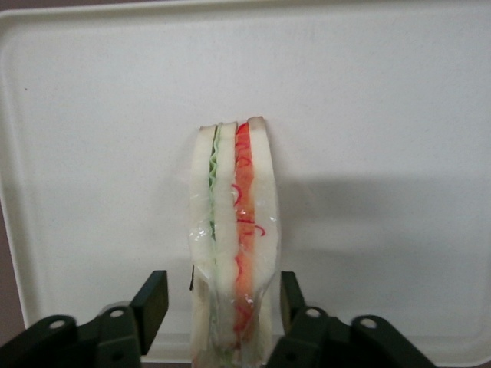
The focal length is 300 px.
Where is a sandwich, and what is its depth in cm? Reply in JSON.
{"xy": [234, 230], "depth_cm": 15.2}
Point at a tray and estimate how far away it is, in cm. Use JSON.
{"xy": [368, 114], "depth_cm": 20.2}
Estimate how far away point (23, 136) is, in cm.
22.0
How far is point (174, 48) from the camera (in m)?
0.202
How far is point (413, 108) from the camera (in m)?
0.199
